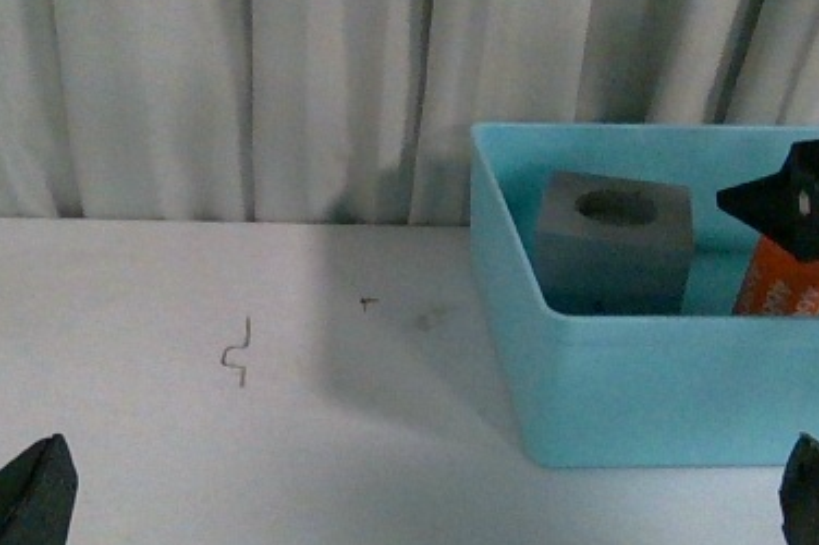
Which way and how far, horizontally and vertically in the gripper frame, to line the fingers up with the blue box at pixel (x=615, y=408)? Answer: The gripper should go 13.3 centimeters right and 20.9 centimeters down.
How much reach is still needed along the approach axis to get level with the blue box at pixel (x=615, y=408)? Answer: The blue box at pixel (x=615, y=408): 25.9 centimeters.
